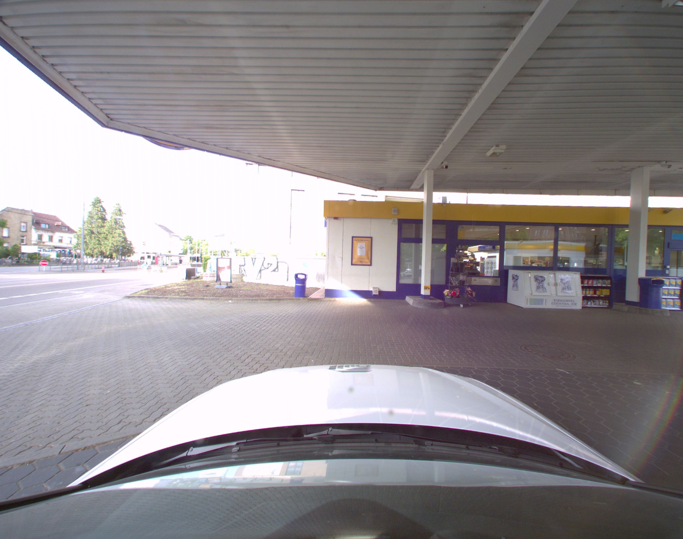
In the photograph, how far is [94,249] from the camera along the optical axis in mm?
61858

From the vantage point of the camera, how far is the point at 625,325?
636 centimetres

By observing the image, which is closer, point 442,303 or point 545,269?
point 442,303

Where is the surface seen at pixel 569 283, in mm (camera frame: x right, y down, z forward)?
(7207, 499, 8240)

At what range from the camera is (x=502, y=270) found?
9.23m

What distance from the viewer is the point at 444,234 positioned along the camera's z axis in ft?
30.6

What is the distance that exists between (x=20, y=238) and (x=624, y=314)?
9924 centimetres

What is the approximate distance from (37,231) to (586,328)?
99.9 meters

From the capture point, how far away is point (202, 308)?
8.46 m

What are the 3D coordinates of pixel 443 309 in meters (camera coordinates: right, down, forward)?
(2.90, 1.22, 7.66)

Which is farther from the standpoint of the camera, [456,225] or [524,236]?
[524,236]

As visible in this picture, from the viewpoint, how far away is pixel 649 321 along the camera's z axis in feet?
22.4

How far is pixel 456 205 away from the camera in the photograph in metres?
9.14

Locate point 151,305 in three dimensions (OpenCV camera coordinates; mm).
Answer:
(-7067, 1339, 9297)

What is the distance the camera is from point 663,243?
29.6 feet

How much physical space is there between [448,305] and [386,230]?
3.31 metres

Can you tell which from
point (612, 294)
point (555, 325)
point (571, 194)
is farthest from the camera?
point (571, 194)

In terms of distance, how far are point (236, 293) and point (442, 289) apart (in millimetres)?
8271

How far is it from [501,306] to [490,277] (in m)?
1.21

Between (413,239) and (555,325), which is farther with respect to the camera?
(413,239)

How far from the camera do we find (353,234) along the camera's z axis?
937cm

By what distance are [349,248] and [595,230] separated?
33.1 feet

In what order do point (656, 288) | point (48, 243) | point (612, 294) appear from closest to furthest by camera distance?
point (656, 288)
point (612, 294)
point (48, 243)
